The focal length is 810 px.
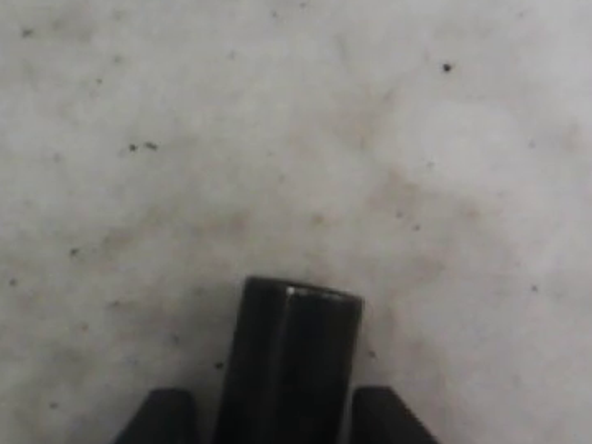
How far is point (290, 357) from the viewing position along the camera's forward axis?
0.350 feet

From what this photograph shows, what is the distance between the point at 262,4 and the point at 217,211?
0.106 feet

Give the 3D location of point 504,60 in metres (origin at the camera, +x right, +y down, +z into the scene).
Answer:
(0.033, -0.026, 0.129)

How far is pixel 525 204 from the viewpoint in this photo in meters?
0.130

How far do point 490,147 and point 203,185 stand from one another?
0.151 feet

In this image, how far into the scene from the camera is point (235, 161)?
12.2cm

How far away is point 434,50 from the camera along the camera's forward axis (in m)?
0.127

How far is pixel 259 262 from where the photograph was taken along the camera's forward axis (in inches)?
4.84

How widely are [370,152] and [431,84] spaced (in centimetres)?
1.4

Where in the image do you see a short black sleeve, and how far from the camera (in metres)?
[288, 400], 0.107 metres

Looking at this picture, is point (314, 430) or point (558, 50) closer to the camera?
point (314, 430)

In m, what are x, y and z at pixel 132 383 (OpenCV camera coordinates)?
(-0.024, 0.024, 0.120)

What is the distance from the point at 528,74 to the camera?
0.425 feet

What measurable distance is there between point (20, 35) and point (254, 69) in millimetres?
34

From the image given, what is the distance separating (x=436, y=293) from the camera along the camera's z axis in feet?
0.418

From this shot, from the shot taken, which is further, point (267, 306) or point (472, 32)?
point (472, 32)

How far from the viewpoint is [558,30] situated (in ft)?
0.427
